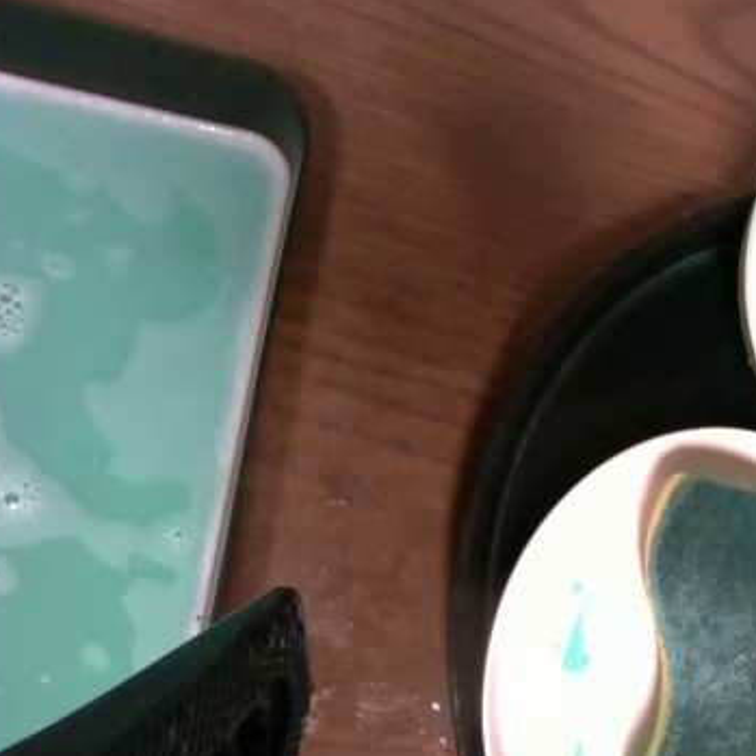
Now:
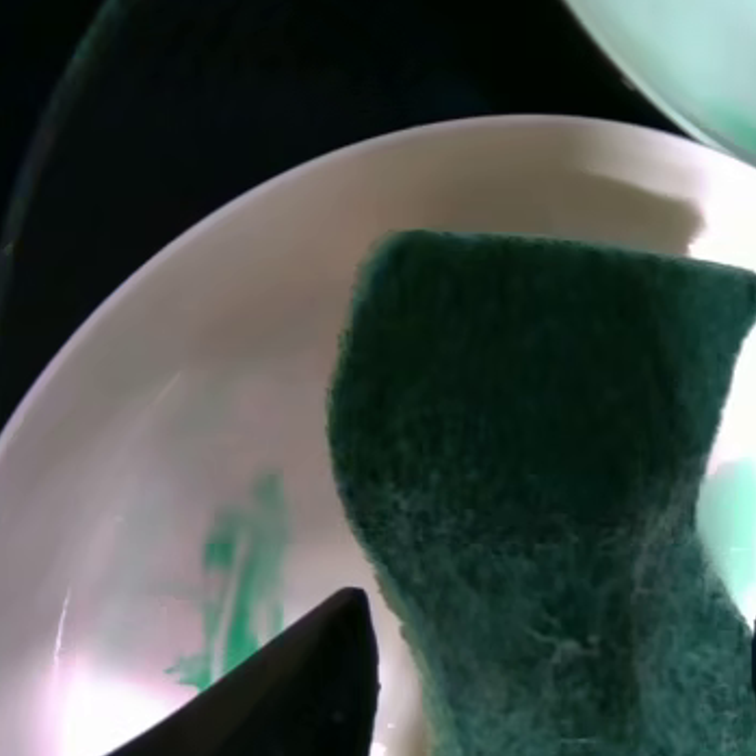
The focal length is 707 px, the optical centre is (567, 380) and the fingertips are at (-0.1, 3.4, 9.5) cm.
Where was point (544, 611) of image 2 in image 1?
[735, 640]
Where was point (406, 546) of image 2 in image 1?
[678, 606]
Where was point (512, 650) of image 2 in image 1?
[718, 656]
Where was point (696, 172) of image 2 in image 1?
out of view
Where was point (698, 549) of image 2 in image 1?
out of view
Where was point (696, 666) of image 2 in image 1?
out of view
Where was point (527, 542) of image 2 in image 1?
[731, 611]
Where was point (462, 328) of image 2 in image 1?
[719, 521]
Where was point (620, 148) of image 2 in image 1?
out of view
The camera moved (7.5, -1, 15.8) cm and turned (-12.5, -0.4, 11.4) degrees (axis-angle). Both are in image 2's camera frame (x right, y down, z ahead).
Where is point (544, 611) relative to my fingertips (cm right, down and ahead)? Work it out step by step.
Same point in image 1: (735, 640)
Lens distortion: small
Without the rotation = (735, 640) rotated by (12.5, 0.4, -11.4) degrees = (763, 441)
Disparity in x = 763 - 544 = 219 px
Pixels from centre = 763 - 567 = 196 px
Depth = (focal length * move right - pixels from centre * move ahead) / disparity = (707 * 7.5 - 196 * 15.8) / 219 = (5302.5 - 3096.8) / 219 = 2205.7 / 219 = 10.1 cm
Right of the camera = (x - centre x) * depth / focal length = (544 - 567) * 10.1 / 707 = -0.3 cm
Down from the camera = (y - centre y) * depth / focal length = (611 - 380) * 10.1 / 707 = 3.3 cm
Offset = (right, down, depth) - fingertips = (-0.3, 3.3, 10.1) - (-0.1, 3.4, 9.5) = (-0.2, -0.1, 0.6) cm
Would closing now pinch that exact spot? yes
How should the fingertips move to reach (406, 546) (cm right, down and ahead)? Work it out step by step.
Same point in image 1: (678, 606)
Lens distortion: small
Without the rotation = (678, 606) rotated by (12.5, 0.4, -11.4) degrees = (704, 420)
Disparity in x = 704 - 406 = 298 px
Pixels from centre = 704 - 567 = 137 px
Depth = (focal length * move right - pixels from centre * move ahead) / disparity = (707 * 7.5 - 137 * 15.8) / 298 = (5302.5 - 2164.6) / 298 = 3137.9 / 298 = 10.5 cm
Right of the camera = (x - centre x) * depth / focal length = (406 - 567) * 10.5 / 707 = -2.4 cm
Down from the camera = (y - centre y) * depth / focal length = (546 - 380) * 10.5 / 707 = 2.5 cm
Offset = (right, down, depth) - fingertips = (-2.4, 2.5, 10.5) - (-0.1, 3.4, 9.5) = (-2.3, -0.9, 1.0) cm
Would closing now pinch that exact spot? maybe
